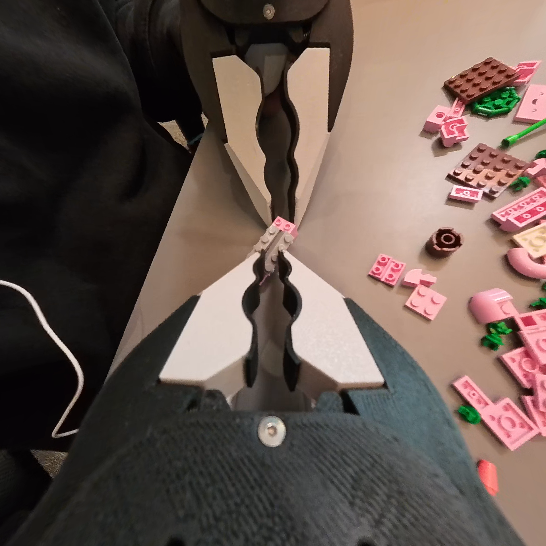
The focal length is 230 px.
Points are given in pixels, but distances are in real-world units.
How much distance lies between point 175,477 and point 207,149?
0.246 m

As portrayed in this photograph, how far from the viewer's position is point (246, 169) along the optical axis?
0.145 metres

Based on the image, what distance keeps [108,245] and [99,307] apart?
0.159ft

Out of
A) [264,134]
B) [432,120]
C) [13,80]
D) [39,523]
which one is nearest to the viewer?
[39,523]

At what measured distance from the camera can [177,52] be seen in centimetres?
21.2

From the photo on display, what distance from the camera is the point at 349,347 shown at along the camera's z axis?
7.3 centimetres

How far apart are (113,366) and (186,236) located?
0.113 m

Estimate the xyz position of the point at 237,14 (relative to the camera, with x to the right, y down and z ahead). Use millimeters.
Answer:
(-18, -131, 116)

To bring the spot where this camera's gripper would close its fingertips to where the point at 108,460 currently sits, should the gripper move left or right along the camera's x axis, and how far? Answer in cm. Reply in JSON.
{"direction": "left", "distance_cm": 3.4}

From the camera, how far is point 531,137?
0.507ft

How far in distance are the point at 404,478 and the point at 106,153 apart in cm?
24.9

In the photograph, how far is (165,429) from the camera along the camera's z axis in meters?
0.050

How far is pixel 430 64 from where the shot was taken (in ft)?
0.639

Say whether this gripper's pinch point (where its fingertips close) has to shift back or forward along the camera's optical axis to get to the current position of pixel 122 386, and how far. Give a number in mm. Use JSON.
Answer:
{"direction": "back", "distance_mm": 91}

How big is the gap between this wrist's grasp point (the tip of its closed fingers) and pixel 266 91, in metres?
0.116

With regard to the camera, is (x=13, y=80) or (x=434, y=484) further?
(x=13, y=80)

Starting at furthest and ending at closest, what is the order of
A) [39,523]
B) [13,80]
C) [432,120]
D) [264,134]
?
[264,134]
[432,120]
[13,80]
[39,523]

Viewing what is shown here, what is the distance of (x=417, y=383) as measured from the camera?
63mm

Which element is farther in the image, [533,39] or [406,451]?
[533,39]

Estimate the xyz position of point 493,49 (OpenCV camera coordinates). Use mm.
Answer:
(177, -180, 185)

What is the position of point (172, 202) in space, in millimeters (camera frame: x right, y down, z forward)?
(-97, -68, 221)

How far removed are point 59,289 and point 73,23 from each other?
185 millimetres

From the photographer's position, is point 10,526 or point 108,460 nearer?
point 108,460

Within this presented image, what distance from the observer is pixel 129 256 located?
189 mm

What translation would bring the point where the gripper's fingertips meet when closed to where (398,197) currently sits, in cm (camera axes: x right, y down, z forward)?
(8.9, -3.9, 1.1)

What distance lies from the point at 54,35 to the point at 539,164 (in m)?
0.318

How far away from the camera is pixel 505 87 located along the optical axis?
16.7 cm
